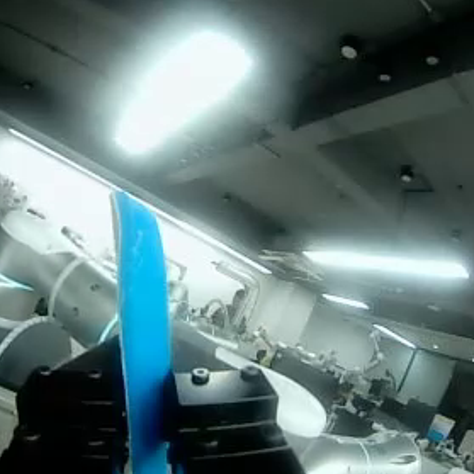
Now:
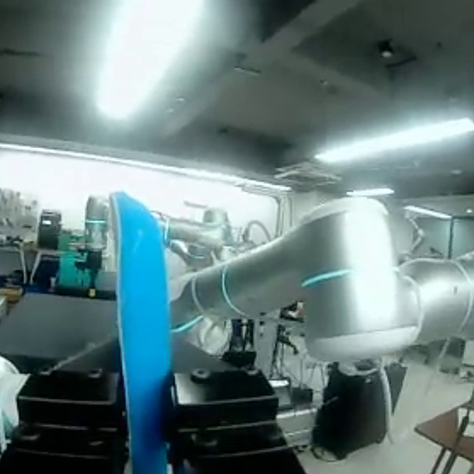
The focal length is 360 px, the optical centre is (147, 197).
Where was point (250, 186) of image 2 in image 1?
[233, 257]
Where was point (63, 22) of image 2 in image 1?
[111, 42]
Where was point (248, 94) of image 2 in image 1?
[262, 172]
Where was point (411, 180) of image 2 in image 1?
[389, 303]
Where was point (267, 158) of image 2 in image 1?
[258, 237]
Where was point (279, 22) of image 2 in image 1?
[314, 116]
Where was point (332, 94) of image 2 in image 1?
[341, 199]
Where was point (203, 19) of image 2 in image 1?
[242, 87]
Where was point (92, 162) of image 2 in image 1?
[93, 181]
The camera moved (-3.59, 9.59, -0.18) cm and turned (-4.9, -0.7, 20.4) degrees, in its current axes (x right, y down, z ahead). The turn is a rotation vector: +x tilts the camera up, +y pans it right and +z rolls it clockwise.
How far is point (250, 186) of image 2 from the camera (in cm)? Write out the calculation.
In image 1: (233, 257)
Lens distortion: small
Without the rotation = (233, 257) rotated by (4.9, 0.7, -20.4) degrees = (247, 192)
Disparity in y = 192 - 186 = 6 px, too small to triangulate
Depth: about 490.8 cm
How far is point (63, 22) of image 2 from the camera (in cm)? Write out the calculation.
In image 1: (111, 42)
Lens distortion: too large to triangulate
Depth: about 237.3 cm
